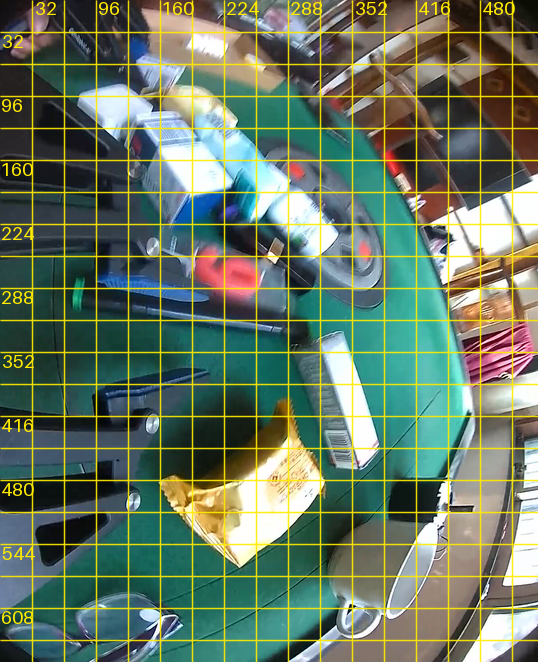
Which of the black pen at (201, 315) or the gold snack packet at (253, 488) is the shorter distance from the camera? the gold snack packet
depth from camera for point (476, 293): 157.0cm
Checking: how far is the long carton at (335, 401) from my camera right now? 16.1cm
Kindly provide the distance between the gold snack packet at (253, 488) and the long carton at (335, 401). 7.8cm
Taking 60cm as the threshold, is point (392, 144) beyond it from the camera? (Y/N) Y
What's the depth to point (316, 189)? 27.3cm
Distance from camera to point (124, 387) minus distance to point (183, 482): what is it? -2.9cm
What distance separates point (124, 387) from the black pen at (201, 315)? 6.9cm
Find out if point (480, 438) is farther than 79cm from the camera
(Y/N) Y
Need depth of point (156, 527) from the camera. 9.7cm
